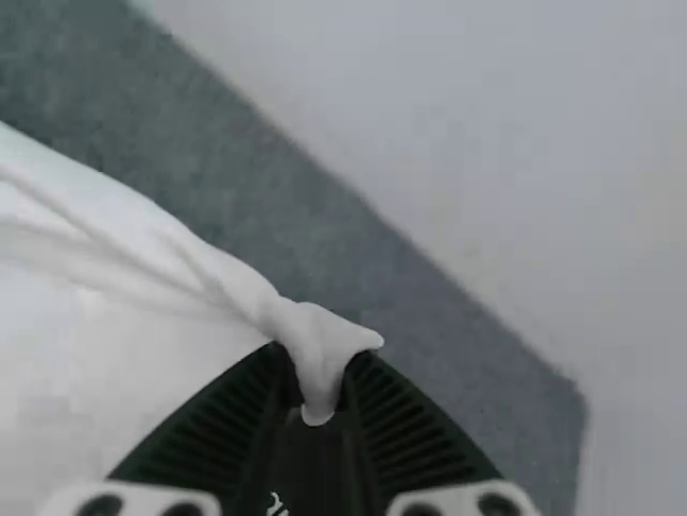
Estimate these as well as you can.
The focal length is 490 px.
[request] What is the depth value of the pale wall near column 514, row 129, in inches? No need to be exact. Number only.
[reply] 15
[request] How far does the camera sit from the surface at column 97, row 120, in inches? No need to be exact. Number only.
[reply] 15
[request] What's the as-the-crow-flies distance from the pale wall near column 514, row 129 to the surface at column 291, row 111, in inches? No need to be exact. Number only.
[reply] 8
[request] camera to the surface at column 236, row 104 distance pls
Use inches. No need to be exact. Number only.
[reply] 19
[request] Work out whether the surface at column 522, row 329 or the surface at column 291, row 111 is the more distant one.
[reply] surface at column 522, row 329
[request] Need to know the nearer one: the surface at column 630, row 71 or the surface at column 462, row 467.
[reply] surface at column 462, row 467
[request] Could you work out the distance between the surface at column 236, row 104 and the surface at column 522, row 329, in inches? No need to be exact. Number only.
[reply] 15
